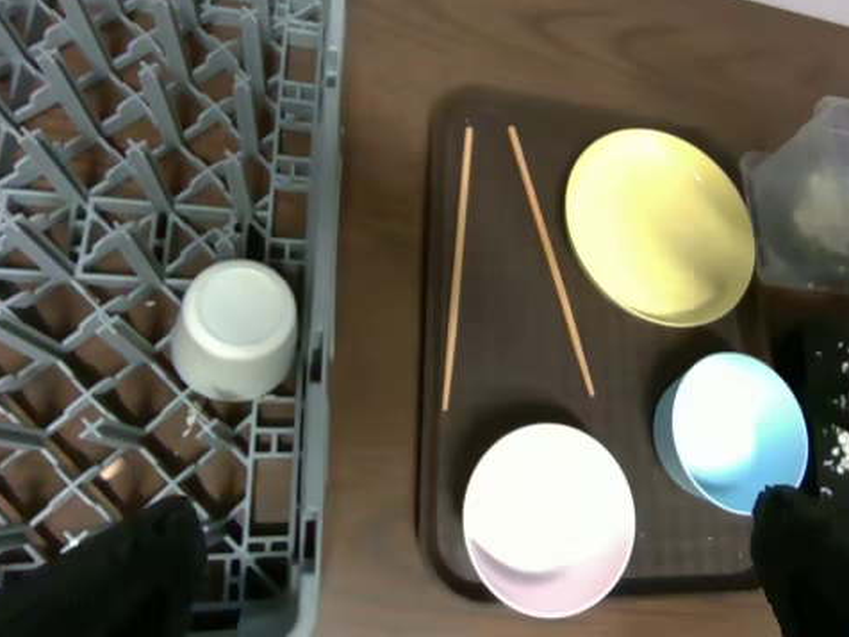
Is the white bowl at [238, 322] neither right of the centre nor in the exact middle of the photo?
Yes.

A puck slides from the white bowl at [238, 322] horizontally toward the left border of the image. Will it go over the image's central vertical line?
No.

